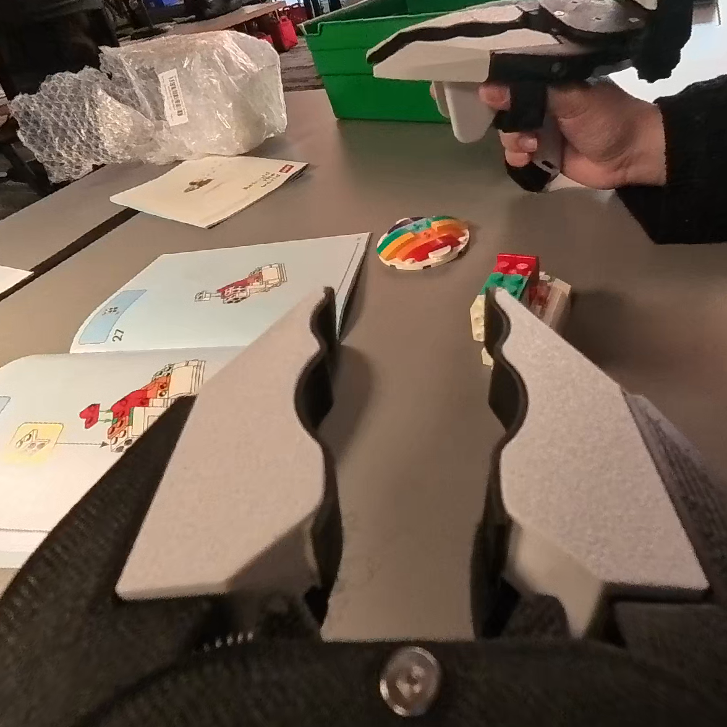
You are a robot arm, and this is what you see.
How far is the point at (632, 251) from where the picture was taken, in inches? The camera is 11.0 in from the point at (632, 251).
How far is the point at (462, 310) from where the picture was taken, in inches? The camera is 10.9 in from the point at (462, 310).
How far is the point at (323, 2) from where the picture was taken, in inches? The camera is 189.7 in from the point at (323, 2).
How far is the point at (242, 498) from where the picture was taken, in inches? The camera is 3.0 in from the point at (242, 498).
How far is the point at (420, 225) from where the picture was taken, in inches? The camera is 13.3 in from the point at (420, 225).
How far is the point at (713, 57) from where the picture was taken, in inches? The camera is 31.4 in from the point at (713, 57).
